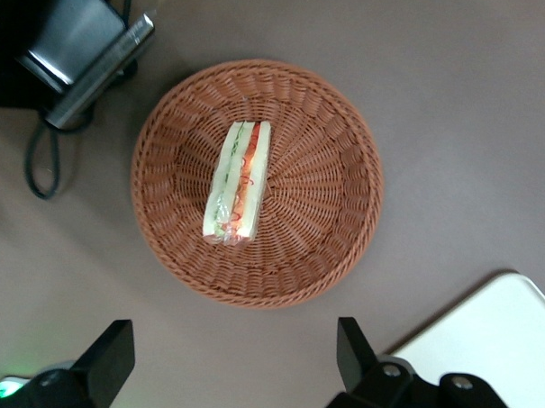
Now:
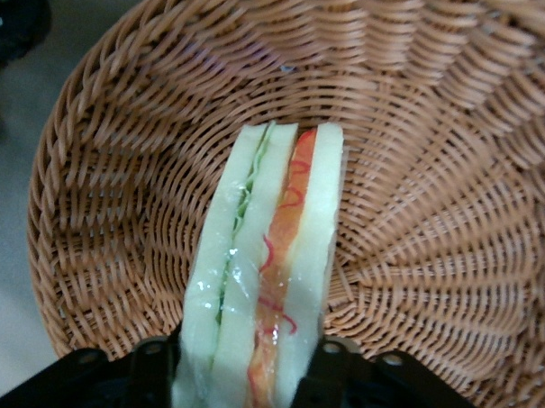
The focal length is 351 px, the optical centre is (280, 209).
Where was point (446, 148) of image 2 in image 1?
[305, 131]
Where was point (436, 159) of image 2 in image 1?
[302, 135]
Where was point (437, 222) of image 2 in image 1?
[303, 159]
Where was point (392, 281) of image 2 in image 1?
[287, 185]
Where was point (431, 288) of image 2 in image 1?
[302, 187]
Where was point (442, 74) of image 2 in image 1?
[302, 103]
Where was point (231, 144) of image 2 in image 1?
[222, 128]
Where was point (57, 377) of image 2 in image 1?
on the gripper
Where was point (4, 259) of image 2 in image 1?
[92, 187]
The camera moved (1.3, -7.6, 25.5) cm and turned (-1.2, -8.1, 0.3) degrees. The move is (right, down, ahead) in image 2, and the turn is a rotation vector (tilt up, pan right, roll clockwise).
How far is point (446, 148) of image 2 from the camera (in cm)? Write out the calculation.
Match in image 1: (305, 131)
Lens distortion: small
Corrected for the turn = (305, 131) rotated by (1.2, 8.1, -0.3) degrees = (356, 121)
Shift in x = 356 - 446 = -90 px
Pixels from centre = 356 - 280 = 76 px
Depth = (focal length × move right - pixels from centre × move ahead) / shift = (351 × 1.3 - 76 × 25.5) / (-90) = (456.3 - 1938) / (-90) = -1481.7 / (-90) = 16.5 cm
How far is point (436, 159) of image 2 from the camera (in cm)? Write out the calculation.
Match in image 1: (302, 135)
Lens distortion: small
Corrected for the turn = (302, 135) rotated by (1.2, 8.1, -0.3) degrees = (352, 126)
Shift in x = 352 - 436 = -84 px
Pixels from centre = 352 - 280 = 72 px
Depth = (focal length × move right - pixels from centre × move ahead) / shift = (351 × 1.3 - 72 × 25.5) / (-84) = (456.3 - 1836) / (-84) = -1379.7 / (-84) = 16.4 cm
